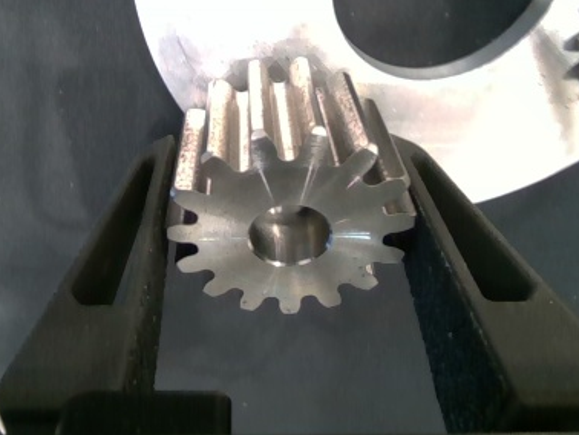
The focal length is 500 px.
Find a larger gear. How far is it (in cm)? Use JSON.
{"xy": [291, 181], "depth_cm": 9.2}
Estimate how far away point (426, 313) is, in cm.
9.2
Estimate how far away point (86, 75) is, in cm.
13.1
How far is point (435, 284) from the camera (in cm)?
8.7
